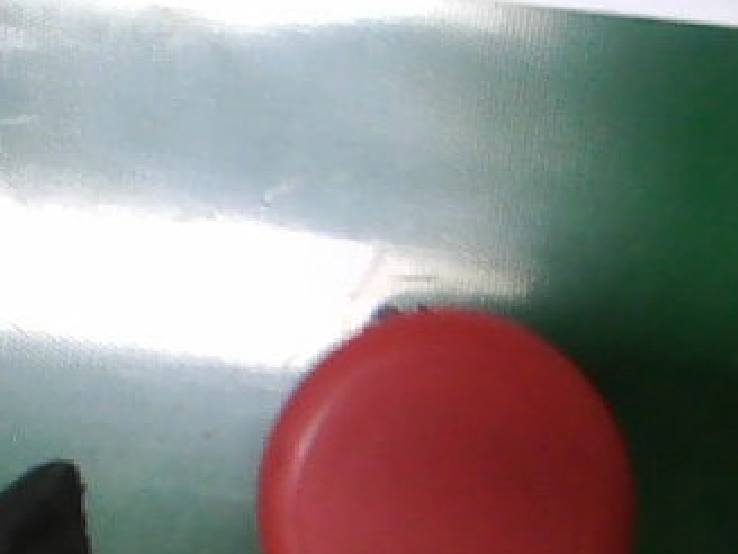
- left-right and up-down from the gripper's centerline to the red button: 0.1 cm left, then 0.6 cm up
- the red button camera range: 11.4 cm
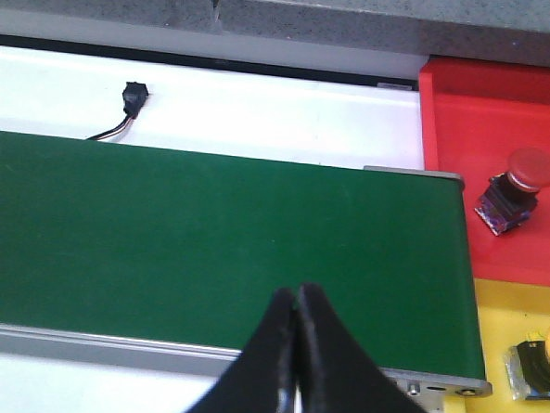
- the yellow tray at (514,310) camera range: 35.4 cm
